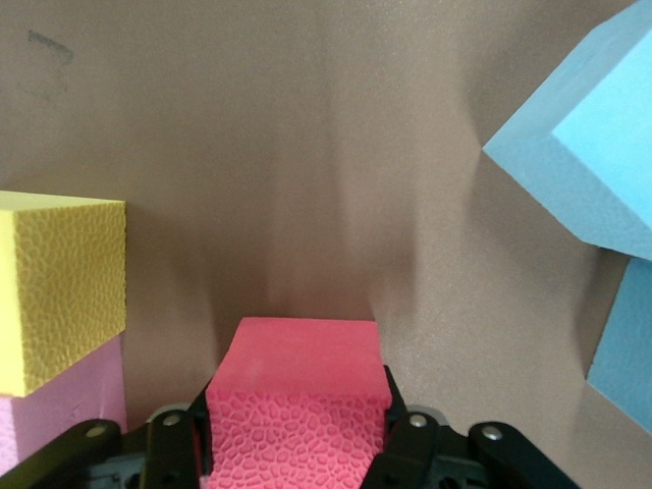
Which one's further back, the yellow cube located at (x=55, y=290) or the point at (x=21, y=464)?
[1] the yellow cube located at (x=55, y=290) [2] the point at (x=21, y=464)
1
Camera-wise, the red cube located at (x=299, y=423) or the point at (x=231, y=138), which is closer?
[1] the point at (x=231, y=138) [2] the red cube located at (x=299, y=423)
2
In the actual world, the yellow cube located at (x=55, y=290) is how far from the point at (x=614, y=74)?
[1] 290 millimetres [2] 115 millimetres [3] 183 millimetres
3
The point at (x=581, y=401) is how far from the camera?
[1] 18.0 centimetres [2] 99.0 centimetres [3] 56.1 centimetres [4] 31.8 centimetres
1
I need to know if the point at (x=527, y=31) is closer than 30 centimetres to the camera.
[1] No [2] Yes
2
